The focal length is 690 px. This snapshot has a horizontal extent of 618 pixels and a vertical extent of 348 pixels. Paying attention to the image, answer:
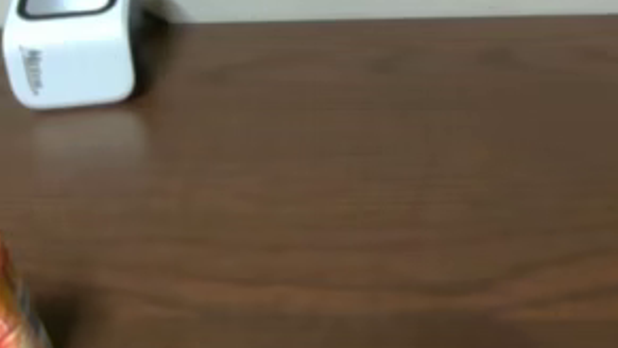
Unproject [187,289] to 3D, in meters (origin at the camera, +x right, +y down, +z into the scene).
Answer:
(-0.059, 0.057, 0.349)

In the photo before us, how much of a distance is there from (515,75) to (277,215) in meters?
0.227

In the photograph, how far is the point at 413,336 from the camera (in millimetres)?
315

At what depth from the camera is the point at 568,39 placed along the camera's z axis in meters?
0.549

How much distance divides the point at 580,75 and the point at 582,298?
0.228 meters

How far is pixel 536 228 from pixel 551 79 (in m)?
0.170

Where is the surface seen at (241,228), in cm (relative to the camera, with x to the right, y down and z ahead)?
(-3.7, 2.9, 38.4)

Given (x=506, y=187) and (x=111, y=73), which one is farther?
(x=111, y=73)

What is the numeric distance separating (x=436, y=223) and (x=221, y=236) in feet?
0.382

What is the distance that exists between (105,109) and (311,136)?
0.518 ft

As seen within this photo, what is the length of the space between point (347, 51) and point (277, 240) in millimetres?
231

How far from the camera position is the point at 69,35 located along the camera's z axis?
1.513 ft

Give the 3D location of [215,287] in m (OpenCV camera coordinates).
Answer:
(-0.046, 0.056, 0.349)

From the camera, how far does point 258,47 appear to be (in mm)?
570

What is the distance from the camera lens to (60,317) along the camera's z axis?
0.341m

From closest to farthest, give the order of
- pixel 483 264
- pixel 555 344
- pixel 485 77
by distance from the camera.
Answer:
1. pixel 555 344
2. pixel 483 264
3. pixel 485 77

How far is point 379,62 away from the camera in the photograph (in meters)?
0.534

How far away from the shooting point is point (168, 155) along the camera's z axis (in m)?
0.446

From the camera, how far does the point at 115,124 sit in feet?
1.585

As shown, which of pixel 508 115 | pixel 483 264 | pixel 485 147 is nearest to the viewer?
pixel 483 264

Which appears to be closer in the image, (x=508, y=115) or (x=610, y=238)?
(x=610, y=238)

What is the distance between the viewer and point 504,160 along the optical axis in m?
0.420
